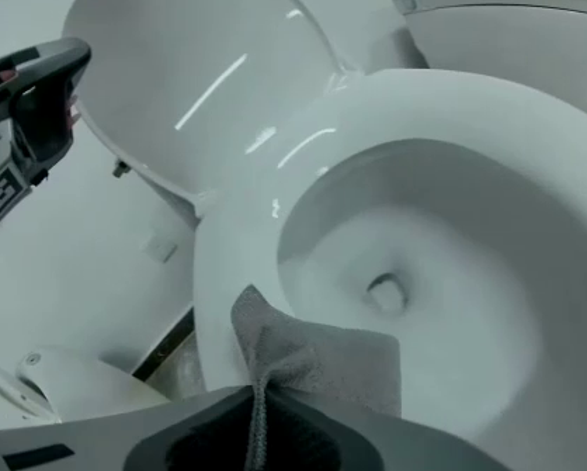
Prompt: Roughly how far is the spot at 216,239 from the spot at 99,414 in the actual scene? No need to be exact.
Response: About 67 centimeters.

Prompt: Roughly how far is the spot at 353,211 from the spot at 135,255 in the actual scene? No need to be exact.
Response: About 69 centimeters.

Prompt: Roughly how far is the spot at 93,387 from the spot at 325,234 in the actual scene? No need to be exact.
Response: About 78 centimeters.

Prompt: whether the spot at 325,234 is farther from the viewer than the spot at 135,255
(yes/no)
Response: no

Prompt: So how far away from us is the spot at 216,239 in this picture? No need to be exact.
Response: It's roughly 22 centimeters from the lens.

